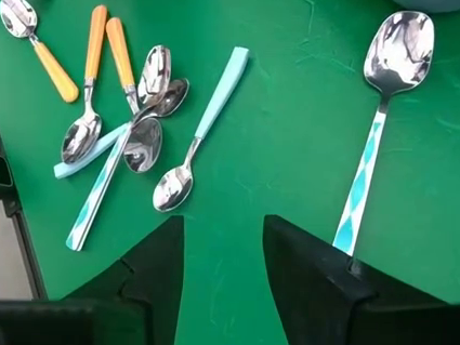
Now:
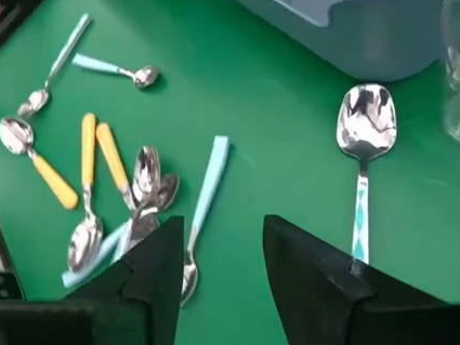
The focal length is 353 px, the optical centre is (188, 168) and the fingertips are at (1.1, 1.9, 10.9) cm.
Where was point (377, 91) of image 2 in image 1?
[420, 21]
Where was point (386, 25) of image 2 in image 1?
out of view
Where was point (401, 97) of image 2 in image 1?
[444, 31]
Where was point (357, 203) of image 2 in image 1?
[370, 136]
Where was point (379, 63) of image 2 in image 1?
out of view
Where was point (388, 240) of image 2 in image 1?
[391, 179]
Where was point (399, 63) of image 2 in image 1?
out of view
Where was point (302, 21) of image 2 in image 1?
out of view
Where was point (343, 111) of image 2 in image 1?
[379, 37]
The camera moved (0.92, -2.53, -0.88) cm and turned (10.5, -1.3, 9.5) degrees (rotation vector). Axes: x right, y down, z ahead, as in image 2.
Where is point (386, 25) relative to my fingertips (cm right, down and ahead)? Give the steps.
In image 1: out of view, so can't triangulate
Depth ≈ 20.6 cm
Right of the camera ≈ 11.7 cm
Down from the camera ≈ -8.5 cm
From the fingertips = (right, down, depth) - fingertips = (11.7, -8.5, 20.6) - (1.1, 1.9, 10.9) = (10.6, -10.4, 9.7) cm
If I closed now, would that point be between the fingertips? no
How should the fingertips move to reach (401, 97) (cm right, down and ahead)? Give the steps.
In image 1: (444, 31)
Lens distortion: small
With the camera's turn undone = (444, 31) rotated by (-10.5, 1.3, -9.5) degrees = (420, 61)
Parallax in y = 61 - 97 = -36 px
Pixels from centre = 61 - 168 = -107 px
Depth = (focal length · move down - pixels from centre · move ahead) / parallax = (353 · (-2.53) - (-107) · (-0.88)) / (-36) = (-893.09 - 94.16) / (-36) = -987.25 / (-36) = 27.4 cm
Right of the camera ≈ 16.7 cm
Down from the camera ≈ -5.6 cm
From the fingertips = (right, down, depth) - fingertips = (16.7, -5.6, 27.4) - (1.1, 1.9, 10.9) = (15.6, -7.5, 16.5) cm
If I closed now, would that point be between the fingertips? no
